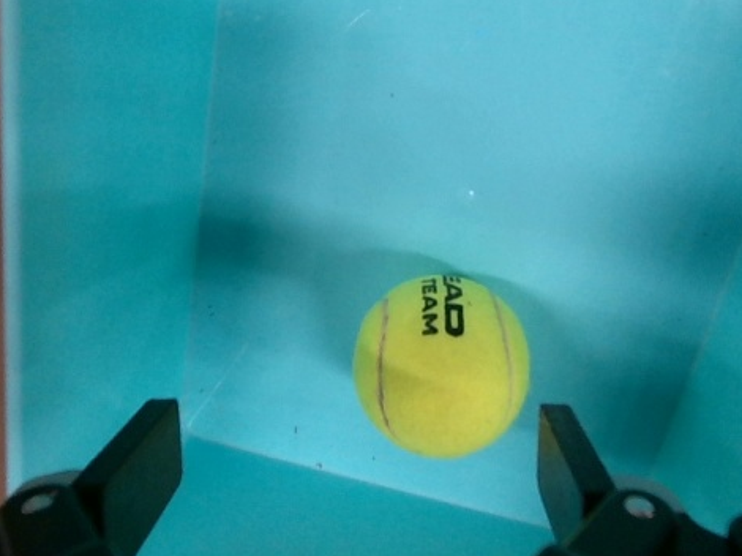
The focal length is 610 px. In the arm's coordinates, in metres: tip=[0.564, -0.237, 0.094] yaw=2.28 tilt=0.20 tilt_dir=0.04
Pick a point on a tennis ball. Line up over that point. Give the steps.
Tennis ball: pixel (441, 367)
Where the gripper would land: (387, 337)
Gap right in the image ~ 0.018 m
Gap up in the image ~ -0.006 m
Image right, in the arm's axes = (cos(yaw), sin(yaw)) = (cos(2.28), sin(2.28)) = (-0.651, 0.759)
Image up, in the arm's axes = (-sin(yaw), cos(yaw)) = (-0.759, -0.651)
Move = gap right * image right + gap up * image up = 0.018 * (-0.651, 0.759) + (-0.006) * (-0.759, -0.651) = (-0.007, 0.018) m
Goal = tip + move = (0.564, -0.237) + (-0.007, 0.018) = (0.557, -0.219) m
Distance to move = sqrt((-0.007)**2 + 0.018**2) = 0.019 m
Lined up before the move (within 0.02 m)? 0.019 < 0.02, so yes
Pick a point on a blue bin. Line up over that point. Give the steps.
Blue bin: pixel (101, 130)
Where the gripper would land: (387, 337)
Gap right in the image ~ -0.082 m
Gap up in the image ~ 0.072 m
Image right, in the arm's axes = (cos(yaw), sin(yaw)) = (cos(2.28), sin(2.28)) = (-0.651, 0.759)
Image up, in the arm's axes = (-sin(yaw), cos(yaw)) = (-0.759, -0.651)
Move = gap right * image right + gap up * image up = -0.082 * (-0.651, 0.759) + 0.072 * (-0.759, -0.651) = (-0.001, -0.109) m
Goal = tip + move = (0.564, -0.237) + (-0.001, -0.109) = (0.563, -0.346) m
Distance to move = sqrt((-0.001)**2 + (-0.109)**2) = 0.109 m
Lined up before the move (within 0.02 m)? 0.109 >= 0.02, so no
